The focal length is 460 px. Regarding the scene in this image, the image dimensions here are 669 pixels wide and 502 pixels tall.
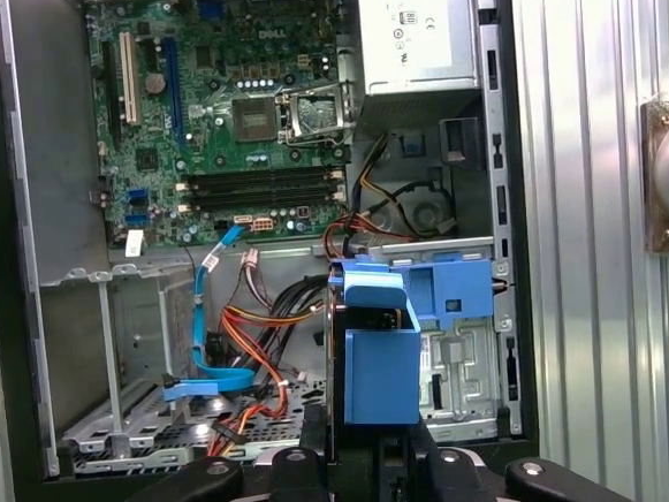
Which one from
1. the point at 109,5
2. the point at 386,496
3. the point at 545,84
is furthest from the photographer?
the point at 545,84

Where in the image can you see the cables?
(257,319)

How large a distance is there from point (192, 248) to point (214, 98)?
5.91 inches

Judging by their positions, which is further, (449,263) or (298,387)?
(298,387)

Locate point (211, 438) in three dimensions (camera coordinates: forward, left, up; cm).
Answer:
(32.4, 8.8, -13.4)

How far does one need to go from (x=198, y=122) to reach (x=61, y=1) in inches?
6.11

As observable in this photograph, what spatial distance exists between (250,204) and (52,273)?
0.179m

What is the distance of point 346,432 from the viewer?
125 mm

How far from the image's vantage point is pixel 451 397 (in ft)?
1.047

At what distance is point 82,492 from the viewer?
11.95 inches

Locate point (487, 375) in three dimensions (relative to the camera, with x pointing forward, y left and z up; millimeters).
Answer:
(319, -108, -88)

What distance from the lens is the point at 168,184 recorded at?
0.450 m

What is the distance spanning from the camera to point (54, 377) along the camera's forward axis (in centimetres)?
33.1

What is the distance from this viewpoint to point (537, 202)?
479 mm

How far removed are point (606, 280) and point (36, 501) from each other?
1.776 ft

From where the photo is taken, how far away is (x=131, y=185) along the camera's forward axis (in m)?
0.449

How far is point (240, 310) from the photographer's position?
403 millimetres

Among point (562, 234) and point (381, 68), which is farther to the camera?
point (562, 234)
